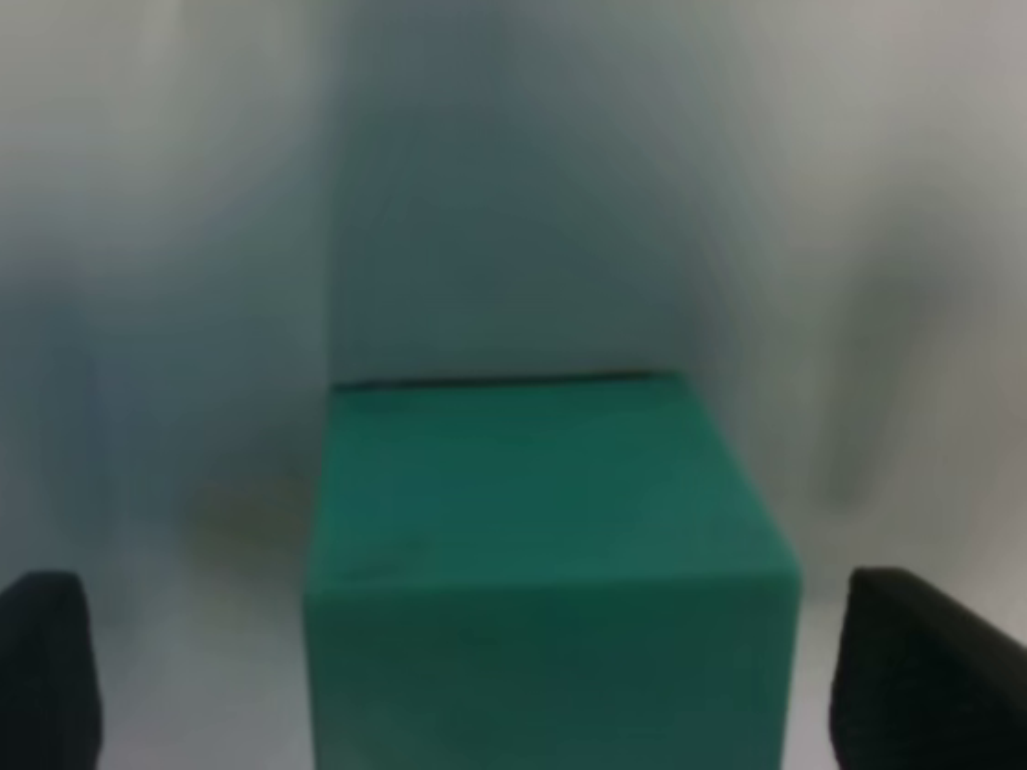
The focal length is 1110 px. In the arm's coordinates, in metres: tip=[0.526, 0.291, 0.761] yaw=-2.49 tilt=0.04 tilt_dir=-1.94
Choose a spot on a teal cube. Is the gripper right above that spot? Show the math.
Teal cube: at (541, 568)
Where the gripper would land: (479, 607)
Error right in the picture ≈ 0.004 m
Error up in the picture ≈ 0.021 m
Picture right, in the arm's axes = (cos(yaw), sin(yaw)) = (cos(-2.49), sin(-2.49)) = (-0.795, -0.606)
Picture up, in the arm's axes = (-sin(yaw), cos(yaw)) = (0.606, -0.795)
Move = error right · picture right + error up · picture up = 0.004 · (-0.795, -0.606) + 0.021 · (0.606, -0.795) = (0.010, -0.019) m
New position = tip + move = (0.526, 0.291) + (0.010, -0.019) = (0.536, 0.272) m
Length of the move = √(0.010² + (-0.019)²) = 0.021 m
Lined up (within 0.02 m)? 0.021 ≥ 0.02, so no
